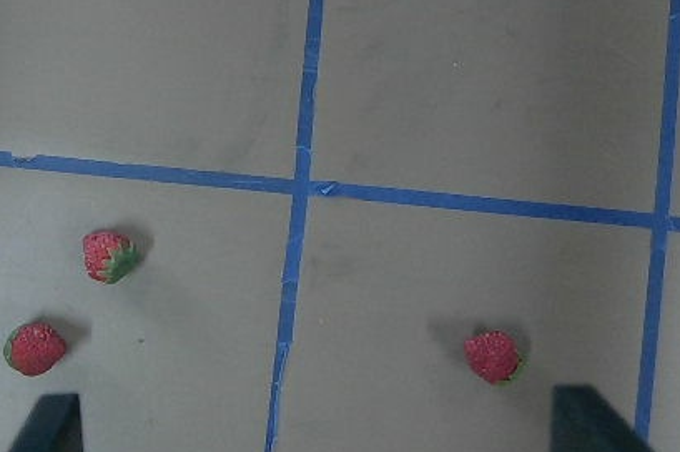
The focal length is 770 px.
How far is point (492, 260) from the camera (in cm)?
50.5
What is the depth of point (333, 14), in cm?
50.5
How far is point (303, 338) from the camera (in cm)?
50.4
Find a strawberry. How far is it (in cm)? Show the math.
Position in the image: (35, 348)
Edge pixels: (14, 367), (52, 330)
Size in the image = sqrt((52 - 14)**2 + (367 - 330)**2) = 53 px
Real size ~ 3.1 cm
Depth = focal length * real size / size in the image = 770 * 3.1 / 53 = 45.0 cm
